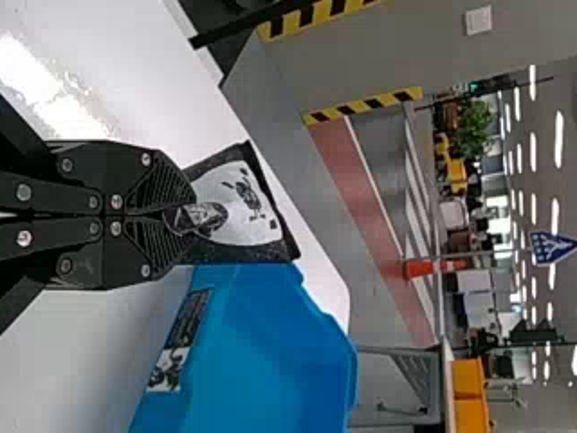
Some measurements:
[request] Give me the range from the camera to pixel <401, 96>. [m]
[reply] The camera is 2.37 meters from pixel <401, 96>.
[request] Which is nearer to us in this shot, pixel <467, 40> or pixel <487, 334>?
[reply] The nearer one is pixel <467, 40>.
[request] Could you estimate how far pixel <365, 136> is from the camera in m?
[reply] Maybe 4.10 meters.
